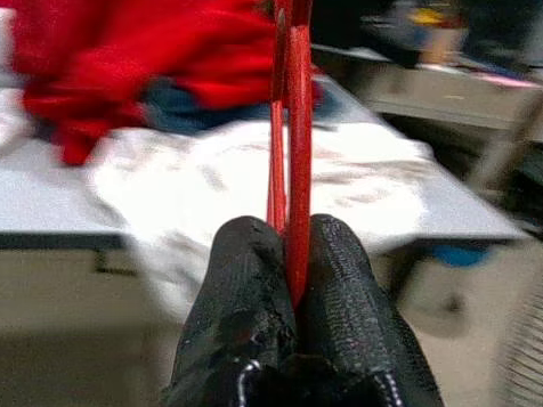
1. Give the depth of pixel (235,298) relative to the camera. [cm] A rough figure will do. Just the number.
6
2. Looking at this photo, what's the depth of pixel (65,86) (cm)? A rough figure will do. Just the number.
35
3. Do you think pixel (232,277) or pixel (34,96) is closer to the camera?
pixel (232,277)
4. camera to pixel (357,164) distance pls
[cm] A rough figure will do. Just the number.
44
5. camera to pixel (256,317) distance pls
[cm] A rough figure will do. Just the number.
6
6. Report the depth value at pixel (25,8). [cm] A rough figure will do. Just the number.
37
